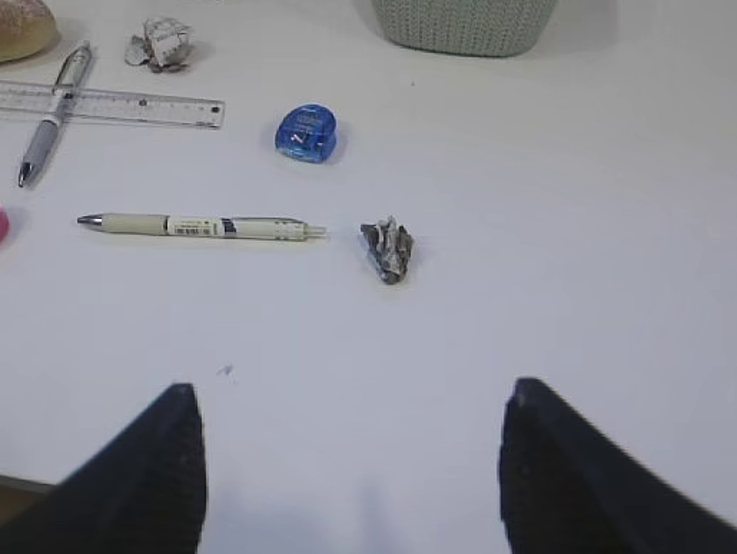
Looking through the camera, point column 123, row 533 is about 8cm away.
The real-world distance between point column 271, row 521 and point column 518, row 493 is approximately 24cm.
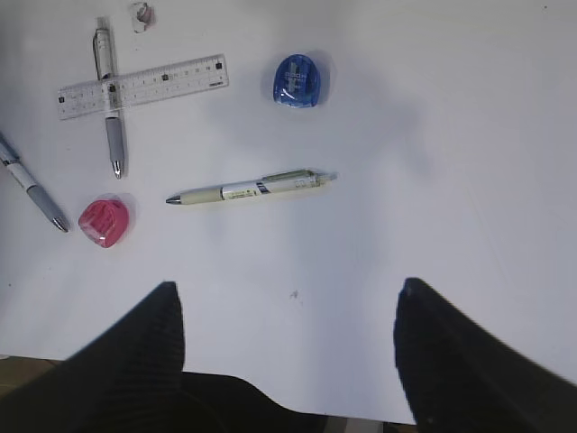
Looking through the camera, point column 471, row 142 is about 34cm away.
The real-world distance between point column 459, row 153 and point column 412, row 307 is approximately 27cm.
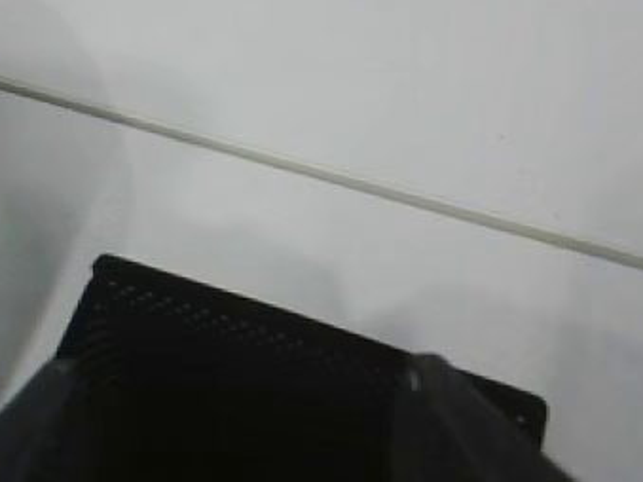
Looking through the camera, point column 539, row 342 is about 27cm away.
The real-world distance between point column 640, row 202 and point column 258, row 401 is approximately 19cm.
